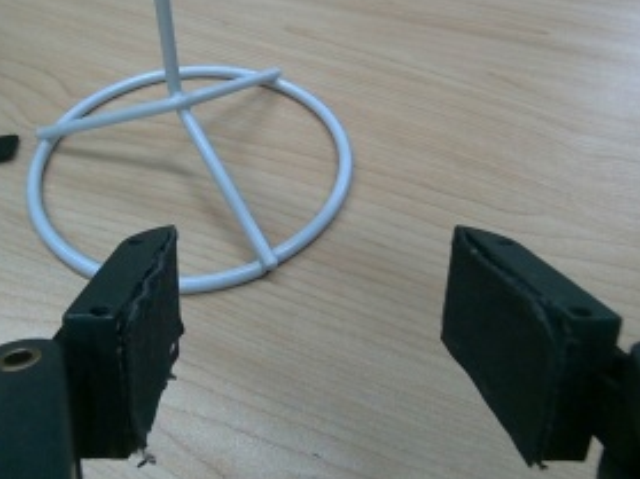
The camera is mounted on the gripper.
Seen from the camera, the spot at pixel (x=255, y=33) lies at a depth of 28.1 cm.
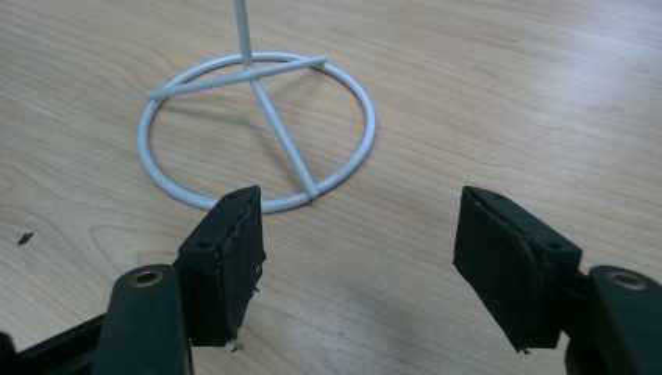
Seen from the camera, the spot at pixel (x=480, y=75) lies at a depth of 24.1 cm.
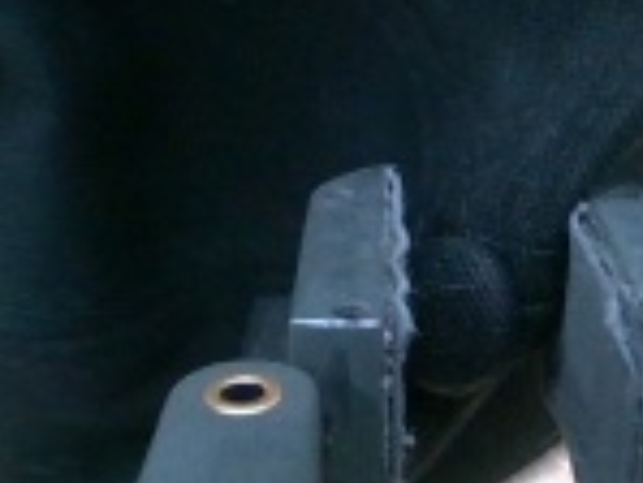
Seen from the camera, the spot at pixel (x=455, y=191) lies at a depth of 11.1 cm.
